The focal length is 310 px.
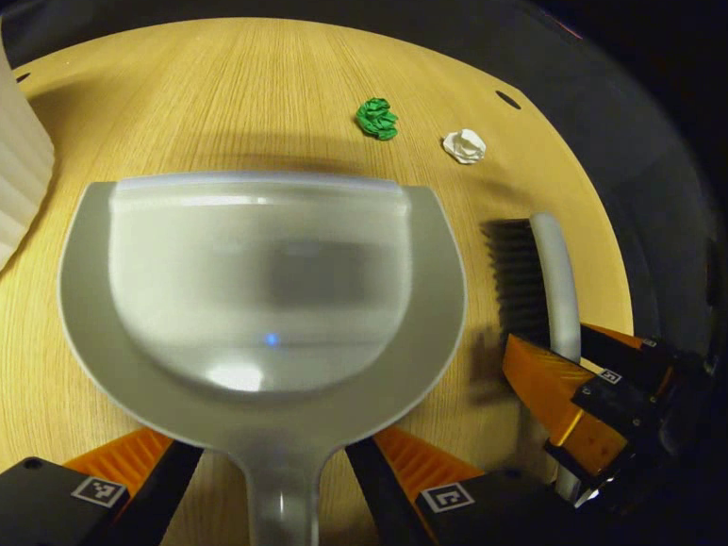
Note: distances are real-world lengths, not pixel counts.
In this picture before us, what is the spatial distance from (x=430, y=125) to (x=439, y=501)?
0.334 m

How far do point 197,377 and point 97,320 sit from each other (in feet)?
0.193

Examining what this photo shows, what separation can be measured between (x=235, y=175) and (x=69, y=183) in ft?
0.443

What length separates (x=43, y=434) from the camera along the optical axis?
0.074 m

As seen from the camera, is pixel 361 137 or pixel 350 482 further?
pixel 361 137

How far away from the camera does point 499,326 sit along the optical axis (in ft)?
0.743

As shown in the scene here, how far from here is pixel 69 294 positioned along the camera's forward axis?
3.25 inches

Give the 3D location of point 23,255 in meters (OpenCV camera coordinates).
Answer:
(-0.208, -0.022, 0.097)

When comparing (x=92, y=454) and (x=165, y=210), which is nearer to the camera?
(x=92, y=454)

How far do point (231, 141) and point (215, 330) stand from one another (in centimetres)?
15.7

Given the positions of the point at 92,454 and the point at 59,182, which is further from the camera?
the point at 59,182

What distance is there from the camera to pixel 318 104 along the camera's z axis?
231 millimetres

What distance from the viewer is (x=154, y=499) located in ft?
0.171

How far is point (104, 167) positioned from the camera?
14.1 centimetres

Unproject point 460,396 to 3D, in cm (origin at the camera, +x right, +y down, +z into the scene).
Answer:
(7.5, 9.4, 19.2)

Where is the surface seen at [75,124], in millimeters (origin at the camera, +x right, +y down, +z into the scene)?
(-222, -162, 136)

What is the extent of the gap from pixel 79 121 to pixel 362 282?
279 millimetres

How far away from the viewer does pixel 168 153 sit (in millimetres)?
165

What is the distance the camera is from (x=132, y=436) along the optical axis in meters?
0.081

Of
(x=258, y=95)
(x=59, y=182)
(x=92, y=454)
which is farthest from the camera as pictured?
(x=258, y=95)

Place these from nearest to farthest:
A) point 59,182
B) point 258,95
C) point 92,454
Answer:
1. point 92,454
2. point 59,182
3. point 258,95

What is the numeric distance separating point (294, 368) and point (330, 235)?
8.0 centimetres

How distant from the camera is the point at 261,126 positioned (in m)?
0.202
